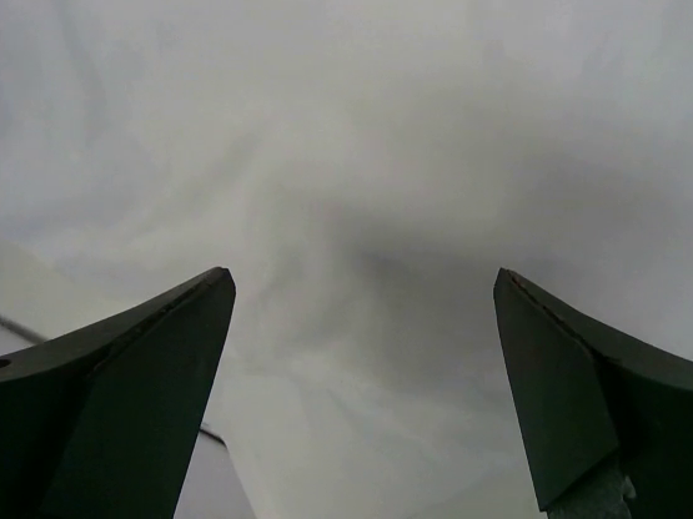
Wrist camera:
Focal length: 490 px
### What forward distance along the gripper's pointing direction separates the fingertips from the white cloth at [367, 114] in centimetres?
10.0 cm.

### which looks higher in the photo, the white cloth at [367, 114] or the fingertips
The white cloth at [367, 114].

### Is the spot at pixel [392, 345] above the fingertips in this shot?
No.

